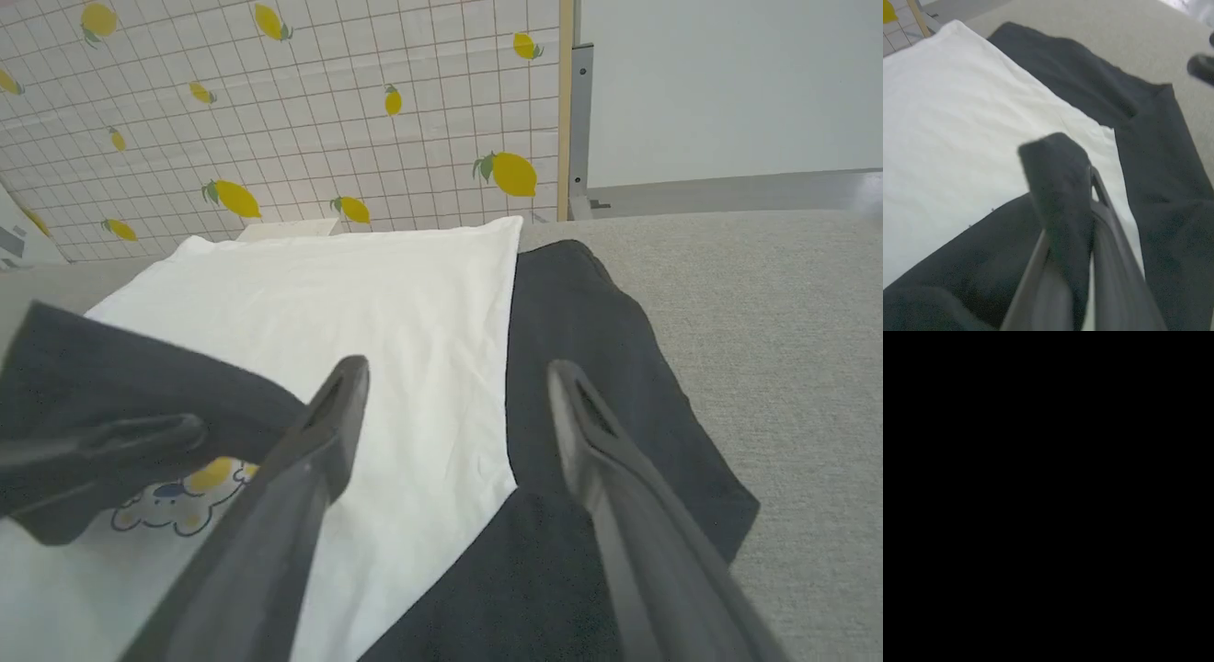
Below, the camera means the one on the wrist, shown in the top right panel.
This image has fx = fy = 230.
What depth would a depth sensor at the camera report for the shirt located at [897, 138]?
A. 4.6 inches
B. 16.7 inches
C. 8.8 inches
Answer: C. 8.8 inches
How much farther away does point [1091, 120] sit than point [929, 211]?
A. 0.5 inches
B. 0.8 inches
C. 1.9 inches
D. 1.2 inches
Answer: C. 1.9 inches
I need the actual distance from point [929, 211] to the shirt located at [897, 138], not the on-screen one.
A. 3.3 inches
B. 2.3 inches
C. 1.6 inches
Answer: A. 3.3 inches
Let me check the distance from point [1021, 186] to point [970, 90].
A. 10.7 inches
B. 5.0 inches
Answer: B. 5.0 inches
how far away is point [970, 90] from the camera in this shot
A. 6.1 inches
B. 10.0 inches
Answer: B. 10.0 inches
